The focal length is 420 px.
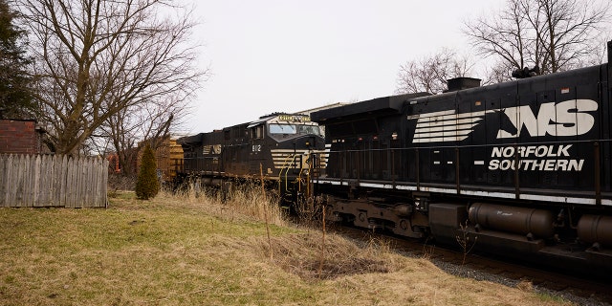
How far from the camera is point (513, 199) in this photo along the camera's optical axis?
731 cm

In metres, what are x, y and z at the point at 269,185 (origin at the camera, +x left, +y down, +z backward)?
(1.40, 1.25, -15.82)

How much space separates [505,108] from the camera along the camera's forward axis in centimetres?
820

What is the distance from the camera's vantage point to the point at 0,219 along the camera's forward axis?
29.7 ft

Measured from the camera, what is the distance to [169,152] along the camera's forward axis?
2741 centimetres

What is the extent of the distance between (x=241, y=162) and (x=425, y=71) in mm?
24661

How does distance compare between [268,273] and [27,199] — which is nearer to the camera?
[268,273]

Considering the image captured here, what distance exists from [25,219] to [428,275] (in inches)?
341

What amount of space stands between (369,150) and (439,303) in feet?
20.2

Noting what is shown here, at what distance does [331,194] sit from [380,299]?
748 cm

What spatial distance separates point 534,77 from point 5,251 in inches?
373

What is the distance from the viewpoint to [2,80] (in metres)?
14.9

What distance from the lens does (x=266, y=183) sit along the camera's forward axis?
1591 cm

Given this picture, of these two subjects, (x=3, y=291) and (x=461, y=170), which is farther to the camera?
(x=461, y=170)

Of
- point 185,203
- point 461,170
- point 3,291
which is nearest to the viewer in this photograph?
point 3,291

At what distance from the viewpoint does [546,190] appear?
22.7 ft

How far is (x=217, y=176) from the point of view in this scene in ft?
66.7

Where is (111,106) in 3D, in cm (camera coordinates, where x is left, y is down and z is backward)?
(689, -164, -1475)

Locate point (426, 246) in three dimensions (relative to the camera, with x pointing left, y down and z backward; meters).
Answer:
(-2.77, 2.13, -9.52)

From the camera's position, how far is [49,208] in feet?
36.4

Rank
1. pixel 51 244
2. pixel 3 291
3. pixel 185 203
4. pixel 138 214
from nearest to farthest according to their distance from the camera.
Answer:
pixel 3 291, pixel 51 244, pixel 138 214, pixel 185 203

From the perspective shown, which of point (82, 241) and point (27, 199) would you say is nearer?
point (82, 241)

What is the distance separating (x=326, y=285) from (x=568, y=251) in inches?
154
